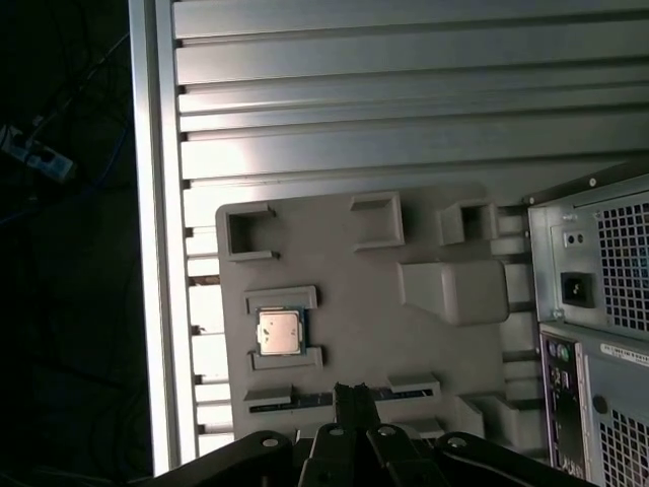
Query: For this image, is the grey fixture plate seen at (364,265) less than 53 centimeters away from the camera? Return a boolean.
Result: true
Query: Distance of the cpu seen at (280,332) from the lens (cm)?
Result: 30.4 centimeters
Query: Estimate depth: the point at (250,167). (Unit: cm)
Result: 33.0 centimeters
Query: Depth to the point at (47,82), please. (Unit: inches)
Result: 46.4 inches
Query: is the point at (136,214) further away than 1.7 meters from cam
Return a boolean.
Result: false
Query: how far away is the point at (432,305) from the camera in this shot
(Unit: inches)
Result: 8.3 inches
